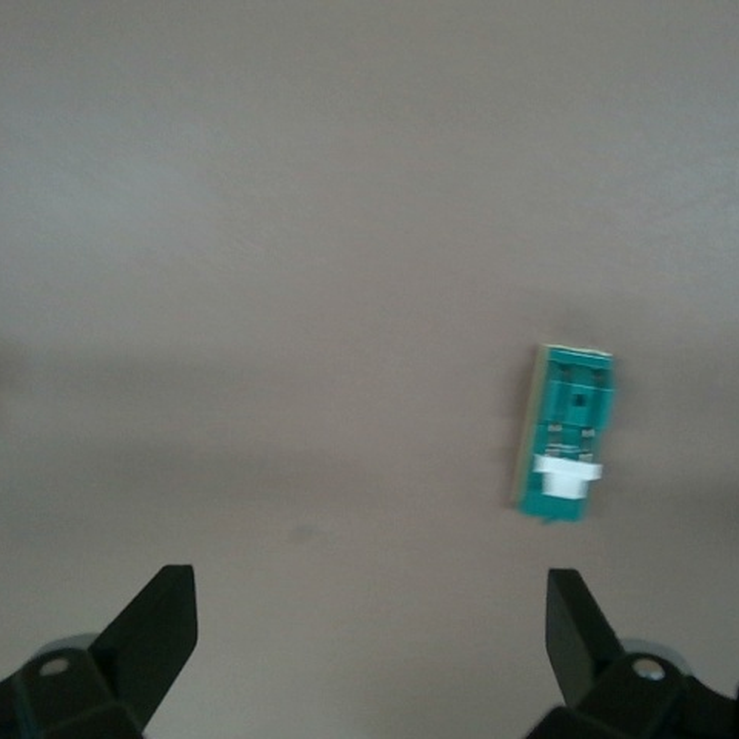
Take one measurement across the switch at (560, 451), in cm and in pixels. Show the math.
Actual span ~ 12.4 cm
Edge pixels: (549, 520), (578, 348)
Span in pixels = sqrt((578 - 549)**2 + (520 - 348)**2) = 174 px
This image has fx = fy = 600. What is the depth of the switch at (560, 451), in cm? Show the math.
Distance from the camera = focal length * actual span / span in pixels = 600 * 12.4 / 174 = 42.8 cm
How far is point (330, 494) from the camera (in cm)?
46.0
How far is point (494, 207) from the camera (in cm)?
41.9
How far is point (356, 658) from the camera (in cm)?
48.1
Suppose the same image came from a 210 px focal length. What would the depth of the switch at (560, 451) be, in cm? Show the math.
Distance from the camera = focal length * actual span / span in pixels = 210 * 12.4 / 174 = 15.0 cm
